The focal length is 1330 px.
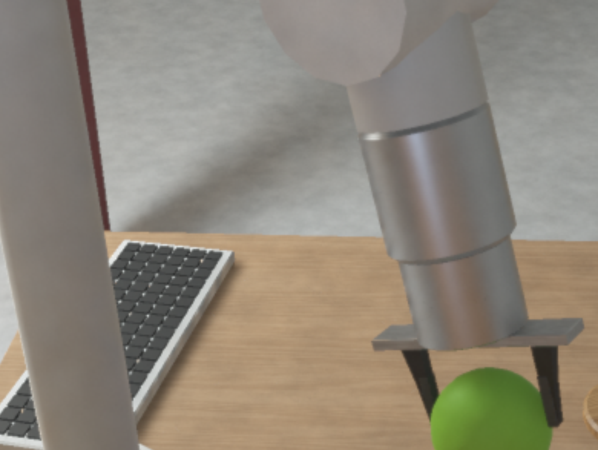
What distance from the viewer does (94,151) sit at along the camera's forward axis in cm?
291.3

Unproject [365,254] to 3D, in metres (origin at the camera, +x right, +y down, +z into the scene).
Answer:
(0.074, 0.032, 1.468)

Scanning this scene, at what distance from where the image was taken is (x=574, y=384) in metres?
1.244

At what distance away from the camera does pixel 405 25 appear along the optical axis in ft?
1.835

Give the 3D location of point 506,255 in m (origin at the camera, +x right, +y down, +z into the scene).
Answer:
(0.098, 0.014, 0.622)

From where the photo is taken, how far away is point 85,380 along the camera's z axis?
853mm

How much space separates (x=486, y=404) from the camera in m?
0.630

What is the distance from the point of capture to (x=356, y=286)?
1.411 meters

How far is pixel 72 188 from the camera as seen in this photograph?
2.614 feet

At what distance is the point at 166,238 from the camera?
1517mm

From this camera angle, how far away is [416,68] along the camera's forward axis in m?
0.587

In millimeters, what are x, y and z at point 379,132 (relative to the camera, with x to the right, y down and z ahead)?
(37, -42, 606)
